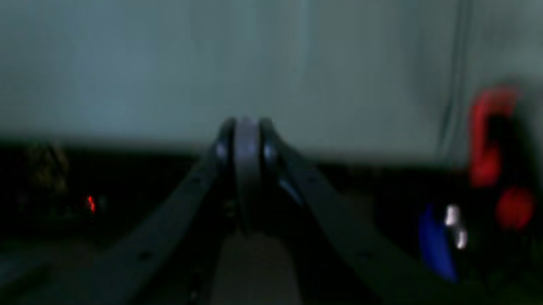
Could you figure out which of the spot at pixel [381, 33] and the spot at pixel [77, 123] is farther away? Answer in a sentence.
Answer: Of the spot at pixel [381, 33] and the spot at pixel [77, 123], the one farther from the camera is the spot at pixel [381, 33].
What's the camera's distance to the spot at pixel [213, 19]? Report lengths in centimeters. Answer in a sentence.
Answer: In camera coordinates, the spot at pixel [213, 19] has a depth of 17.5cm.
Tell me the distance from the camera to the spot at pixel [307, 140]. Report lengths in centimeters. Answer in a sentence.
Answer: Looking through the camera, the spot at pixel [307, 140] is about 18.5cm away.
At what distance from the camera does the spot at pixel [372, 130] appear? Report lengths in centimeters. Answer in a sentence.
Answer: The spot at pixel [372, 130] sits 19.3cm from the camera.
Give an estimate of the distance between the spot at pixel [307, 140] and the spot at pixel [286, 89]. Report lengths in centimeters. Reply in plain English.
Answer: Straight-line distance, the spot at pixel [307, 140] to the spot at pixel [286, 89]: 3.6cm.
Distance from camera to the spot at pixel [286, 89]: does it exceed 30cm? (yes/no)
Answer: No.
